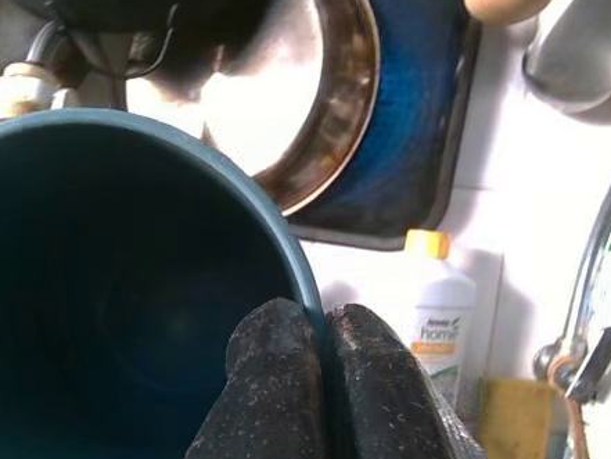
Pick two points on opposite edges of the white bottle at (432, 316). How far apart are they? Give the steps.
Physical size ≈ 7.3 cm
Opposite edges: (390, 308), (469, 323)
Apparent size = √((469 - 390)² + (323 - 308)²) = 80 px
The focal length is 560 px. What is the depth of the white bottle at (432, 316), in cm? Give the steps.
Depth = focal length · physical size / apparent size = 560 · 7.3 / 80 = 51.1 cm
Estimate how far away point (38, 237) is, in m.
0.15
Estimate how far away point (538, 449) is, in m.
0.54
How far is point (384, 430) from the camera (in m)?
0.06
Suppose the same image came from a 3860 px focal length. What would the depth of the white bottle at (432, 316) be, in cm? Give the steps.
Depth = focal length · physical size / apparent size = 3860 · 7.3 / 80 = 352.2 cm
